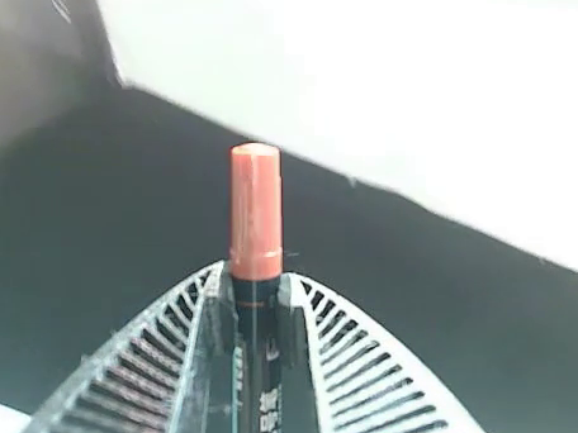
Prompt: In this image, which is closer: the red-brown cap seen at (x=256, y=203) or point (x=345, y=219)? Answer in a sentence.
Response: In the depth comparison of the red-brown cap seen at (x=256, y=203) and point (x=345, y=219), the closer one is the red-brown cap seen at (x=256, y=203).

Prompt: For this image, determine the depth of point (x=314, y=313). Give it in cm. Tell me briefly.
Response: From the lens, point (x=314, y=313) is about 11.2cm away.

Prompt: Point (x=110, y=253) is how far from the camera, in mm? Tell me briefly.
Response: The camera sees point (x=110, y=253) at a depth of 561mm.

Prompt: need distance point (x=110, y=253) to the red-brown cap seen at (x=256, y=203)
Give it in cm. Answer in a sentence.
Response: Going straight from point (x=110, y=253) to the red-brown cap seen at (x=256, y=203) covers 46.8cm.

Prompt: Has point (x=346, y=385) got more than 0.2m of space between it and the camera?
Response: no

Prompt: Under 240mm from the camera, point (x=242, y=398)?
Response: yes

